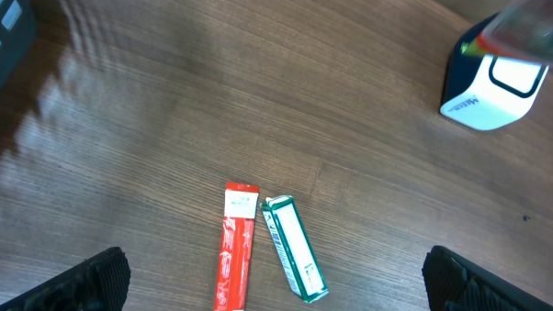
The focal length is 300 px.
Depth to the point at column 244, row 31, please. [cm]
That's 32.5 centimeters.
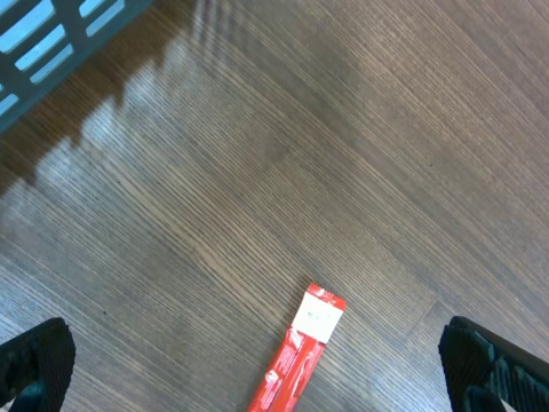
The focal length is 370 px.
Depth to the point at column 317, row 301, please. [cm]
That's 25.6 centimeters.
